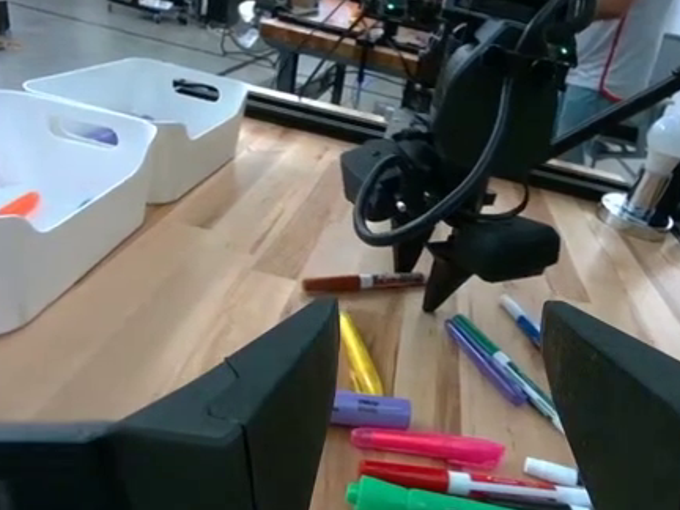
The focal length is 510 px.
When swapping the yellow highlighter marker seen at 367,384 and the pink marker seen at 473,452, which object travels toward the left of the frame: the yellow highlighter marker seen at 367,384 or the pink marker seen at 473,452?
A: the yellow highlighter marker B: the pink marker
=> B
If a scanner moves across this frame left to right, which of the pink marker seen at 473,452 or the yellow highlighter marker seen at 367,384 gets scanned earlier?
A: the yellow highlighter marker B: the pink marker
=> A
